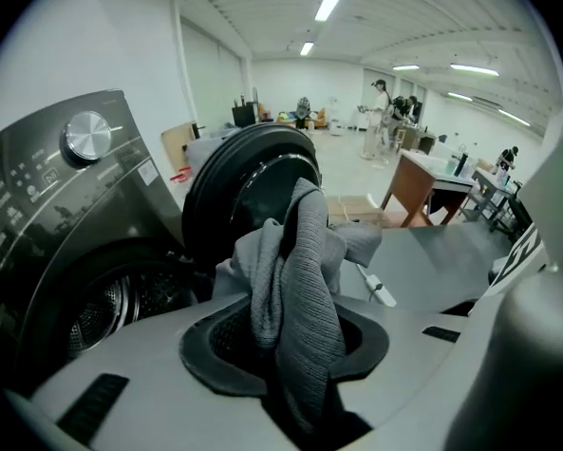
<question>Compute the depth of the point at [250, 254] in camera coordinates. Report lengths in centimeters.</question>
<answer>The point at [250, 254] sits about 10.4 cm away.</answer>
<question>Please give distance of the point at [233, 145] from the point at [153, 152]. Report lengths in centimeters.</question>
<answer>124.6 cm or so.</answer>
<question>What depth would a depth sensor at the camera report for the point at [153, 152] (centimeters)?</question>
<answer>85.4 cm, roughly.</answer>
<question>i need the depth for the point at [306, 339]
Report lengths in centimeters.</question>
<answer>7.0 cm or so.</answer>
